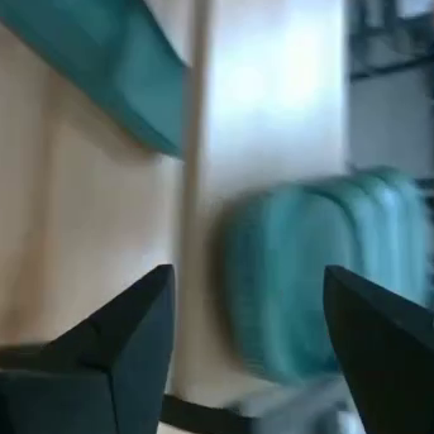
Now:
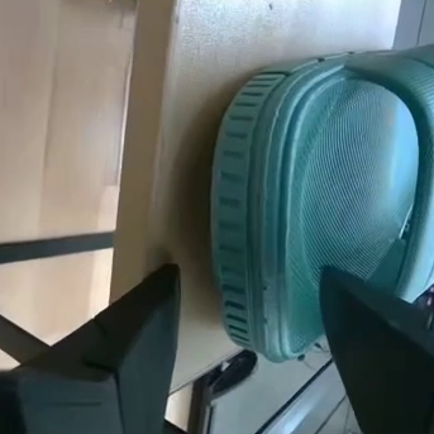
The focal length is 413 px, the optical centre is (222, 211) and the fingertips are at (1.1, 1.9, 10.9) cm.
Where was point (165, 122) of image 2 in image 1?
[196, 221]
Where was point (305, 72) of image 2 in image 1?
[280, 192]
